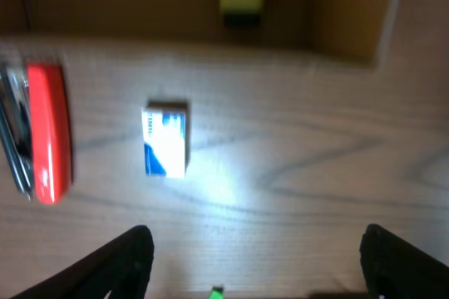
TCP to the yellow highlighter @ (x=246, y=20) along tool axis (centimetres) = 11
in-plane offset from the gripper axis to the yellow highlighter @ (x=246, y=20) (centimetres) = 1 to the left, 7 up
